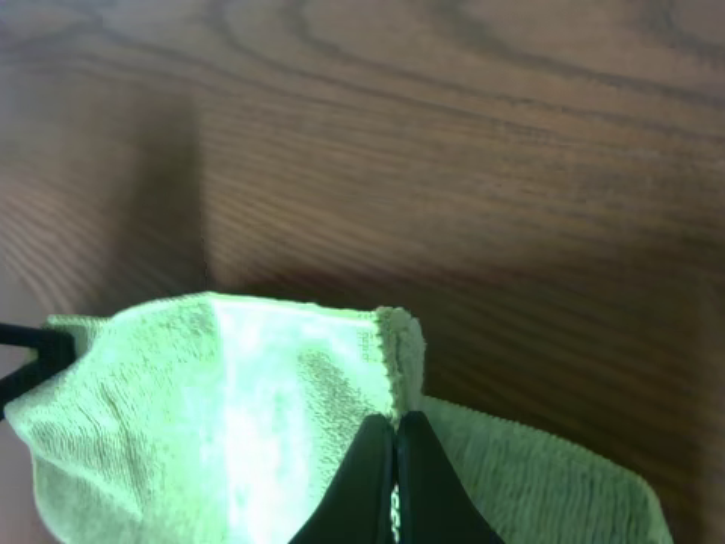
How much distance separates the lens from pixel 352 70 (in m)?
0.254

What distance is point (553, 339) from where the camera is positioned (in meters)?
0.171

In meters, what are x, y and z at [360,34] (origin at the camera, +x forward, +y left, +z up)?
(0.256, 0.001, 0.125)

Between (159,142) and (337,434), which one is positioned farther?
(159,142)

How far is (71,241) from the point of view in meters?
0.395

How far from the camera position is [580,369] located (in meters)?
0.164

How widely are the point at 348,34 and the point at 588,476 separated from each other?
9.23 inches

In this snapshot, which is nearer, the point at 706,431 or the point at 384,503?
the point at 384,503

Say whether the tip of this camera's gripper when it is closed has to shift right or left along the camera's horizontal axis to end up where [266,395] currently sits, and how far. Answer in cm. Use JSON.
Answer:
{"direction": "left", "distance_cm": 4.0}

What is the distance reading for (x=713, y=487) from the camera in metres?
0.137

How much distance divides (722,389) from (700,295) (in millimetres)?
29

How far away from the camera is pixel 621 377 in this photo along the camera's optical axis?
0.156m

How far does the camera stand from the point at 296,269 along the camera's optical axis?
250 millimetres

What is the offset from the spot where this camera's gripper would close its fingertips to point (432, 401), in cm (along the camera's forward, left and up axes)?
(8.6, -2.1, -1.3)

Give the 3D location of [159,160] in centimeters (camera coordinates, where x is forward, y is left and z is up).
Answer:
(34.5, 14.0, 7.7)

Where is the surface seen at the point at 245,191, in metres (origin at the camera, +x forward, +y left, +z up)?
(0.285, 0.067, 0.046)

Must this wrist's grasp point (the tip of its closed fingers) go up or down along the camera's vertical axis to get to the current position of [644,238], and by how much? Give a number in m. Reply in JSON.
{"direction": "up", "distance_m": 0.046}

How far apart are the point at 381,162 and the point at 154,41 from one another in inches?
10.25

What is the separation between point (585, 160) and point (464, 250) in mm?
56

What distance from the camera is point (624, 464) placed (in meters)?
0.151

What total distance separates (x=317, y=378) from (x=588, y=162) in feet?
0.405

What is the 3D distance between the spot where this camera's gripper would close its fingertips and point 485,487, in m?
0.078

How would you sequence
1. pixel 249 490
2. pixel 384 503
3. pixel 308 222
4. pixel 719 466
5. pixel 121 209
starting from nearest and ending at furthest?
pixel 384 503 < pixel 719 466 < pixel 249 490 < pixel 308 222 < pixel 121 209

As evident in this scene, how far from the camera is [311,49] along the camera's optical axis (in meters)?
0.276

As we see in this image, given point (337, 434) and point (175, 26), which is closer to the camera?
point (337, 434)

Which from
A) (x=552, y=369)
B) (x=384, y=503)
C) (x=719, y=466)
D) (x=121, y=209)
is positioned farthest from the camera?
(x=121, y=209)

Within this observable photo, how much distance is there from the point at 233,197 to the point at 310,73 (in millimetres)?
83
